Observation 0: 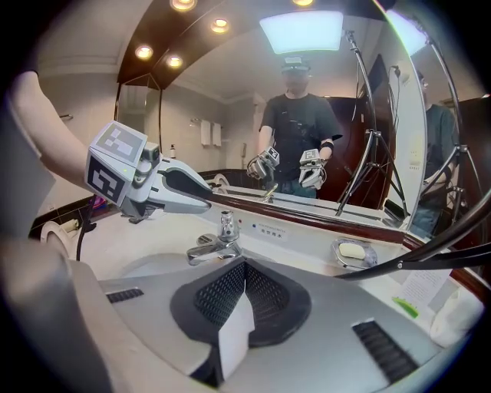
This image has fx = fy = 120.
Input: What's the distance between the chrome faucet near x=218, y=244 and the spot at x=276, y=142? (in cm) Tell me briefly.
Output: Straight line: 80.0 centimetres.
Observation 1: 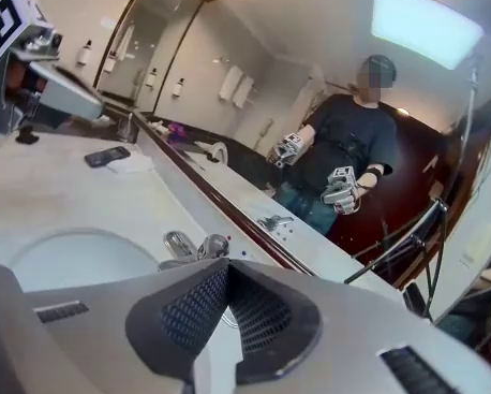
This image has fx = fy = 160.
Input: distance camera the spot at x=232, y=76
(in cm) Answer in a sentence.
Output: That's 139.1 centimetres.
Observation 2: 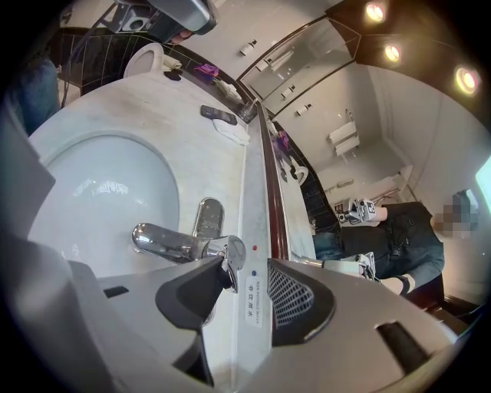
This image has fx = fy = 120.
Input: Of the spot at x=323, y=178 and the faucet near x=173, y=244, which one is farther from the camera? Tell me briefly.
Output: The spot at x=323, y=178, by depth.
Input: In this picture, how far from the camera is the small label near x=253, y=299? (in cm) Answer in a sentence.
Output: That's 18.2 centimetres.
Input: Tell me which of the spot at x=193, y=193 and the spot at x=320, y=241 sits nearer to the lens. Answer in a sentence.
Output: The spot at x=193, y=193 is closer.
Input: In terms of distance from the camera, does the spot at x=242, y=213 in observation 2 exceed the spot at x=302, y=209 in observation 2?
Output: no
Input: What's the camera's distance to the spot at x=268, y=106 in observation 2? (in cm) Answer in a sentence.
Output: The spot at x=268, y=106 in observation 2 sits about 104.4 centimetres away.
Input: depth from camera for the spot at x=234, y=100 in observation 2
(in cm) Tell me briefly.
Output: 71.6 centimetres, roughly.
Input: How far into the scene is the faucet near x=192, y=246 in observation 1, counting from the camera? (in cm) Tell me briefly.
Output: Maybe 39.3 centimetres.
